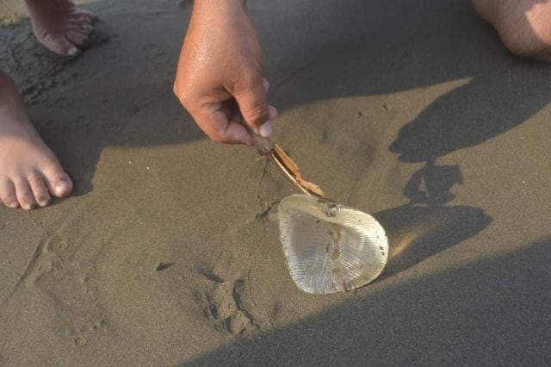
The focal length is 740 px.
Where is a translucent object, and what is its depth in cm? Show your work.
Location: (330, 245)
Edges: (278, 215), (380, 271)
Size in pixels = √((380 - 278)² + (271 - 215)²) = 116 px
True size ≈ 13.5 cm
Distance = focal length · true size / size in pixels = 740 · 13.5 / 116 = 86.1 cm
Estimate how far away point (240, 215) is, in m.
0.918
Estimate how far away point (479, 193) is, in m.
0.899
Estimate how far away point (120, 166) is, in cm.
98.8
